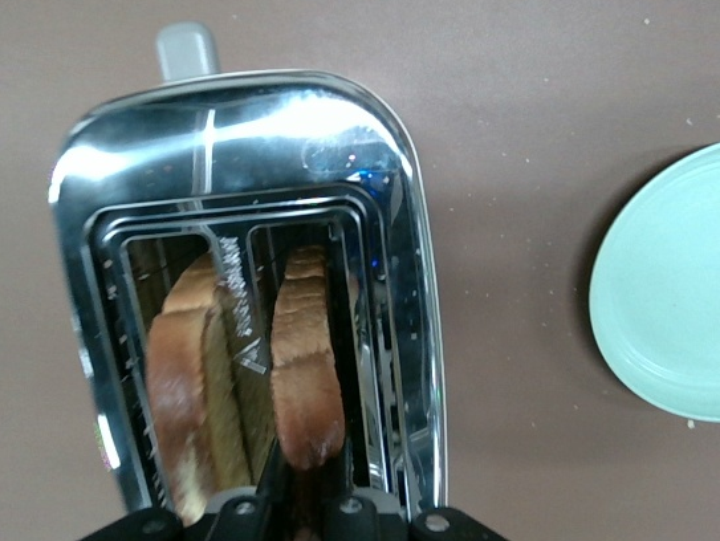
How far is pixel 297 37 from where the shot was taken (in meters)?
0.348

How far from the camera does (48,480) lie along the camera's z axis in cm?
45.9

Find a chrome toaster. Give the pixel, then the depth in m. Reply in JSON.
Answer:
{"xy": [232, 122], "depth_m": 0.184}

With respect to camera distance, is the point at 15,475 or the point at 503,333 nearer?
the point at 503,333

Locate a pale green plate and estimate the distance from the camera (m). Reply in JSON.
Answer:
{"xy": [691, 280], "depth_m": 0.365}

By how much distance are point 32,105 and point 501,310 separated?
15.02 inches

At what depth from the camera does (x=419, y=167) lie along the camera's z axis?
36.5cm

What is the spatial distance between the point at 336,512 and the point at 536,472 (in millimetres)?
358

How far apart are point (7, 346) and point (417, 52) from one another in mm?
408

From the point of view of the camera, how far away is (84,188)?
19.3 cm

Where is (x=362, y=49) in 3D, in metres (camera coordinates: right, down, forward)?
(0.002, -0.149, 0.347)

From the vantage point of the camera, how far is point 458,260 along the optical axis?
380 mm

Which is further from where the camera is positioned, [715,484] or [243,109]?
[715,484]

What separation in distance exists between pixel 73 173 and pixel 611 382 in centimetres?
38.5

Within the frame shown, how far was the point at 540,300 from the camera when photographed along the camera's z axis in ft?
1.258

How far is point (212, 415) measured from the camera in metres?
0.177

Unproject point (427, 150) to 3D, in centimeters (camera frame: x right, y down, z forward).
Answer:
(4.7, -8.4, 36.1)

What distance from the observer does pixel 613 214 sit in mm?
364

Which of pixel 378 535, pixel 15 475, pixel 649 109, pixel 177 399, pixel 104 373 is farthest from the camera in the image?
pixel 15 475
